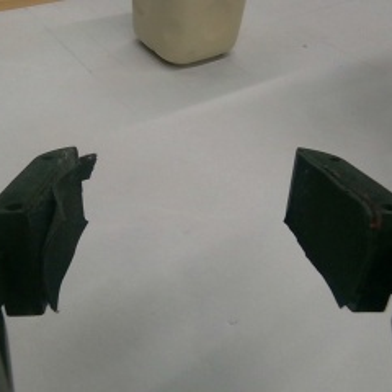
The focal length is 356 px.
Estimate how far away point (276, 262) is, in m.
0.191
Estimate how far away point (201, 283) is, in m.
0.180
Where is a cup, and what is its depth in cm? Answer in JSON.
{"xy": [188, 28], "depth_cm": 28.6}
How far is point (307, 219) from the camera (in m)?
0.099
